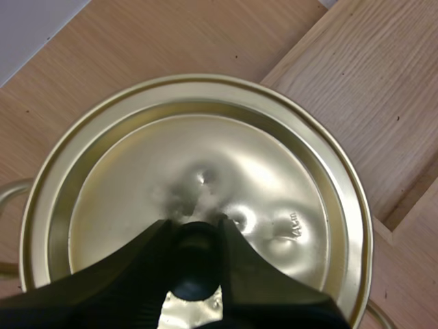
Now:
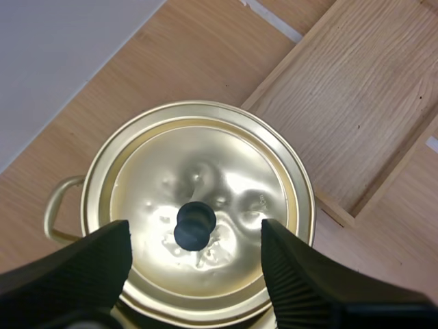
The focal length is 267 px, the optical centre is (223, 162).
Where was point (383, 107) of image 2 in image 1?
[428, 95]
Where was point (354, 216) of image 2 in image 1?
[392, 230]
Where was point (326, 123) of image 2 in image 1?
[360, 112]
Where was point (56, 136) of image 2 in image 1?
[4, 114]
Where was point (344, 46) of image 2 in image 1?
[386, 15]
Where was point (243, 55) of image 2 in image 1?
[260, 19]
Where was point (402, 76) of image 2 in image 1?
out of view
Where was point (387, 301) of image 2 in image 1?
on the gripper
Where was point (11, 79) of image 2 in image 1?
out of view
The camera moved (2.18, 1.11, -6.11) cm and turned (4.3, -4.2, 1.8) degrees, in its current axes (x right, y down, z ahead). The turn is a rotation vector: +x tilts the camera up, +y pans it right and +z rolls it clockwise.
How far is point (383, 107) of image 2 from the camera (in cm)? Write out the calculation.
Same point in image 1: (428, 95)
Lens distortion: small
With the camera's turn undone = (428, 95) rotated by (-4.3, 4.2, -1.8) degrees = (455, 106)
Disparity in x = 455 − 383 = 72 px
Pixels from centre = 455 − 223 = 232 px
Depth = (focal length × move right − pixels from centre × move ahead) / disparity = (267 × 2.18 − 232 × (-6.11)) / 72 = (582.06 − (-1417.52)) / 72 = 1999.58 / 72 = 27.8 cm
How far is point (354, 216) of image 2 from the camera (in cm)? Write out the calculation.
Same point in image 1: (392, 230)
Lens distortion: small
With the camera's turn undone = (392, 230) rotated by (-4.3, 4.2, -1.8) degrees = (428, 250)
Disparity in x = 428 − 354 = 74 px
Pixels from centre = 428 − 223 = 205 px
Depth = (focal length × move right − pixels from centre × move ahead) / disparity = (267 × 2.18 − 205 × (-6.11)) / 74 = (582.06 − (-1252.55)) / 74 = 1834.61 / 74 = 24.8 cm
